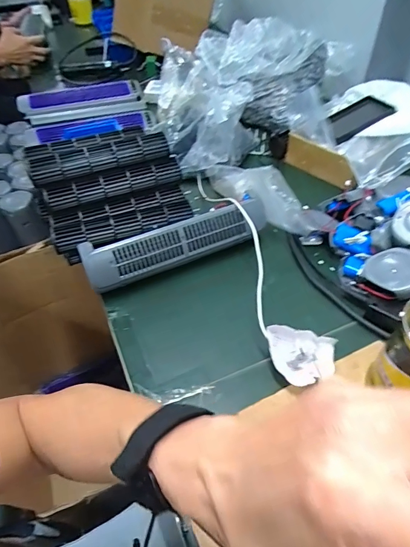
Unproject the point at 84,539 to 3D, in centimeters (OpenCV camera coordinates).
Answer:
(-16.9, 37.4, 52.8)

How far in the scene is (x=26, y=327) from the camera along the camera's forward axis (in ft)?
3.291

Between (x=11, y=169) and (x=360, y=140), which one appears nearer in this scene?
(x=360, y=140)

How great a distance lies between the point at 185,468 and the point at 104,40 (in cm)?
114.7

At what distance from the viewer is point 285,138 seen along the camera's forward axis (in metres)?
0.777

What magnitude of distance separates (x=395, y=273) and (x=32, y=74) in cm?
120.8

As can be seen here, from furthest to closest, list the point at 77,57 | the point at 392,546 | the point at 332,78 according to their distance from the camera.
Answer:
the point at 77,57 → the point at 332,78 → the point at 392,546

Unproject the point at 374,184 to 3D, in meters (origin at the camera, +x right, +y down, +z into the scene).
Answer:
(0.305, -0.160, 0.675)

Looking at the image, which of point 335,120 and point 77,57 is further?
point 77,57

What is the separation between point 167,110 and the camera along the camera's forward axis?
0.830 m

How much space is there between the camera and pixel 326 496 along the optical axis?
0.380 ft

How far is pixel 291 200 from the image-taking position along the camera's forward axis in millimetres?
692

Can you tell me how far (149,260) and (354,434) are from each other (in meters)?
0.467

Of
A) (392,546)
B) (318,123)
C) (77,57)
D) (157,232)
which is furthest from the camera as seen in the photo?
(77,57)

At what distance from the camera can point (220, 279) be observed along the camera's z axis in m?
0.609

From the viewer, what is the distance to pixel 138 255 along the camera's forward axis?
560 mm

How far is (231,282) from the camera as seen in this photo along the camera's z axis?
0.609m

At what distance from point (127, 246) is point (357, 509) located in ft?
1.565

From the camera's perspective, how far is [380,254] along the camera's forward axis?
55.5 cm

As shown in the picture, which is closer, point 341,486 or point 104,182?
point 341,486

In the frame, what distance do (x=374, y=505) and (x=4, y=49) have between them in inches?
49.52

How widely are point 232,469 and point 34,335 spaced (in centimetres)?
98.4

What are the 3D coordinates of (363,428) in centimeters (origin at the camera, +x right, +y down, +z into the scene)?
(5.4, 5.3, 12.7)
